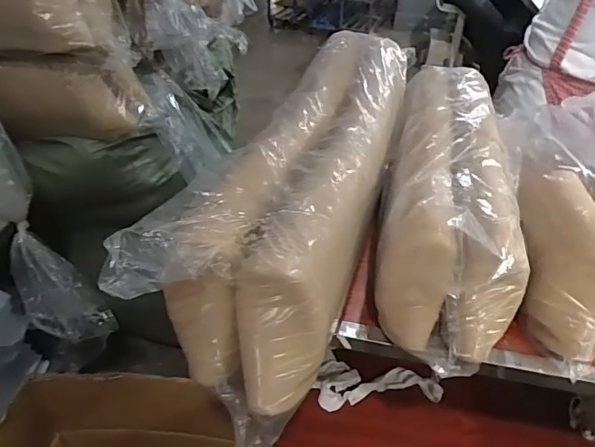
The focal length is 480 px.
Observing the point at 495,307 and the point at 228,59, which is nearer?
the point at 495,307

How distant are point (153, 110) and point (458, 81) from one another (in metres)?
0.618

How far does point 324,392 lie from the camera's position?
0.856 metres

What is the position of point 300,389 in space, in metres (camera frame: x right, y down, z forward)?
(0.003, 0.174, 0.494)

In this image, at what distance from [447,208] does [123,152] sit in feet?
2.518

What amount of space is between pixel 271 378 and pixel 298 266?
0.430 ft

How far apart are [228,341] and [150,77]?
85.0 centimetres

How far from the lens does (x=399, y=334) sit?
563 mm

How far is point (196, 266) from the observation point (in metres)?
0.435

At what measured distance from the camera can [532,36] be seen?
3.566 ft

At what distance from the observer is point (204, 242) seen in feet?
1.494

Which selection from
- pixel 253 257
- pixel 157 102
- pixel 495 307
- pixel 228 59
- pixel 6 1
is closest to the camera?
pixel 253 257

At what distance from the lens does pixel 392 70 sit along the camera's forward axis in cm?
86.9

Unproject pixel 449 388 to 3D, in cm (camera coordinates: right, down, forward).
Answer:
(28.8, 31.2, 87.4)

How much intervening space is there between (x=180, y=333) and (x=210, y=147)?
86.7cm

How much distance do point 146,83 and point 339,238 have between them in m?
0.774

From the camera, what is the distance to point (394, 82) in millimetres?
839

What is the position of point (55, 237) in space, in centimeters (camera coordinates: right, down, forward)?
(-50.1, 3.0, 102.2)

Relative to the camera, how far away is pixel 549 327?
0.568 metres

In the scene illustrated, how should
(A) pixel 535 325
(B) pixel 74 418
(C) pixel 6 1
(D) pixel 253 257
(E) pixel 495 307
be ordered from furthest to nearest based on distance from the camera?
1. (B) pixel 74 418
2. (C) pixel 6 1
3. (A) pixel 535 325
4. (E) pixel 495 307
5. (D) pixel 253 257

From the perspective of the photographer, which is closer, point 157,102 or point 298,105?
point 298,105

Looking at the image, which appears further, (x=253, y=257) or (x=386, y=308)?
(x=386, y=308)

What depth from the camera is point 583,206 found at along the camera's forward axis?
55.0cm
